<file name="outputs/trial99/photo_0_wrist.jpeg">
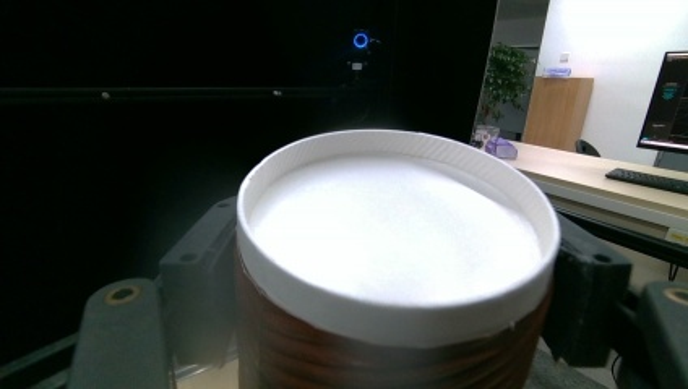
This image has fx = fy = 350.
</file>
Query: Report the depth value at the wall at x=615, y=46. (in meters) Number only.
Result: 3.39
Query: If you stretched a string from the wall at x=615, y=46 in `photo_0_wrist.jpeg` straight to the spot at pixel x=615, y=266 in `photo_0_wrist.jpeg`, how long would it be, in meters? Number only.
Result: 4.46
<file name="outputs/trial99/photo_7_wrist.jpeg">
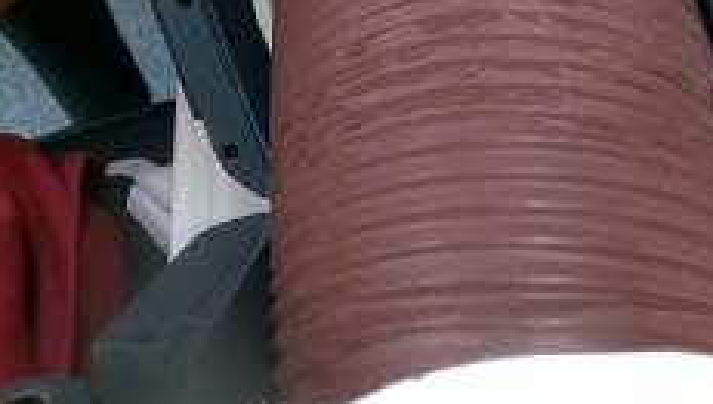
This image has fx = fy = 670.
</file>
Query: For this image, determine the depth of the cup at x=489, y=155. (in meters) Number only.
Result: 0.06
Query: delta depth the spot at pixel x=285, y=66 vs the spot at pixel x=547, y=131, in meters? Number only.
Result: 0.03
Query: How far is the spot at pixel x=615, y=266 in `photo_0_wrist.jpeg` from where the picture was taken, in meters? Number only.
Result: 0.07
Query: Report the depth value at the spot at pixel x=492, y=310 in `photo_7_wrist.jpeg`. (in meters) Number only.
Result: 0.05
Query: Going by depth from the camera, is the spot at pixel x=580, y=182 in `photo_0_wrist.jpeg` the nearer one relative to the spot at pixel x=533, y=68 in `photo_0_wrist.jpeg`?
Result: yes
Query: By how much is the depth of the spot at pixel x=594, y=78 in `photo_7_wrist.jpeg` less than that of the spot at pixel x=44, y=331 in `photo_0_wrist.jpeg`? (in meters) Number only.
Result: 1.10
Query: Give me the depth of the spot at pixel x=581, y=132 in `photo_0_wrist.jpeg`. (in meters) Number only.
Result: 3.67
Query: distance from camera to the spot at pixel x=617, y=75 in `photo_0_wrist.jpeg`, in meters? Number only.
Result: 3.40
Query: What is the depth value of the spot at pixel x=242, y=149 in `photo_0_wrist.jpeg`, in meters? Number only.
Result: 1.28
